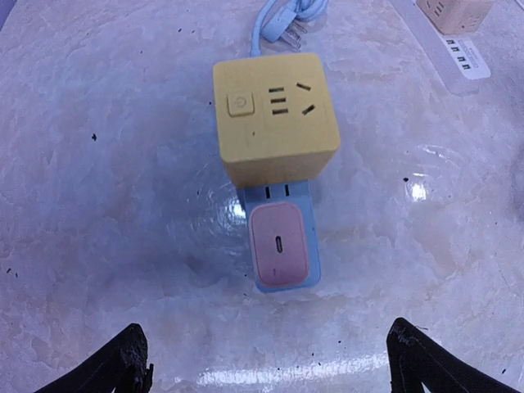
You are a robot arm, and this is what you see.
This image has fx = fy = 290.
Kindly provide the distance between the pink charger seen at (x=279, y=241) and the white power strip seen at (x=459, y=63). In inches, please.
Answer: 9.8 inches.
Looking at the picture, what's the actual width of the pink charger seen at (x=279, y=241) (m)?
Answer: 0.027 meters.
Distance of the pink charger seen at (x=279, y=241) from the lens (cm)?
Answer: 14.2 centimeters.
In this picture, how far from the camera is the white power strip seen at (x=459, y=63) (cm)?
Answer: 21.5 centimeters.
